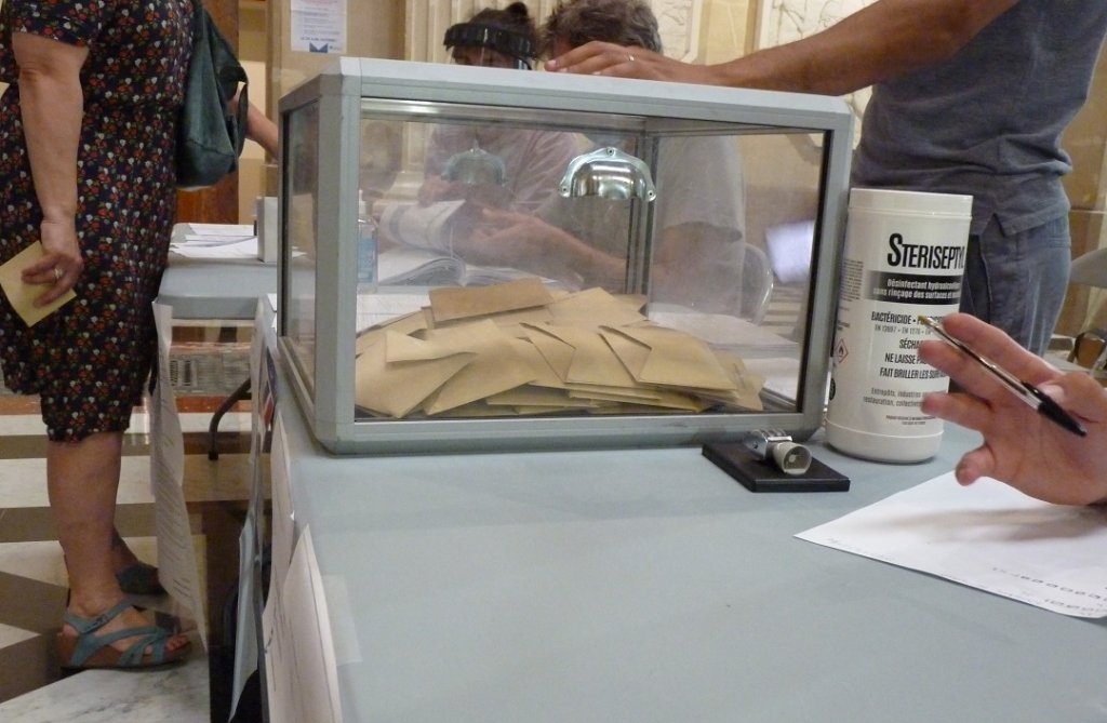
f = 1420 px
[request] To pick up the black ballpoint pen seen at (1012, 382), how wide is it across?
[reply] around 0.9 cm
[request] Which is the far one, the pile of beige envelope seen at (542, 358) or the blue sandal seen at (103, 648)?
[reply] the blue sandal
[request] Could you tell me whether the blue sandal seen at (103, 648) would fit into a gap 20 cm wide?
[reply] yes
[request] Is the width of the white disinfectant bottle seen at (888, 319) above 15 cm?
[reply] no
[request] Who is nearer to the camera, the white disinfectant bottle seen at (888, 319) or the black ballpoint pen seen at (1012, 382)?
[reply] the black ballpoint pen
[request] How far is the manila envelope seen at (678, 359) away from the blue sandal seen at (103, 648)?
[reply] around 125.9 cm
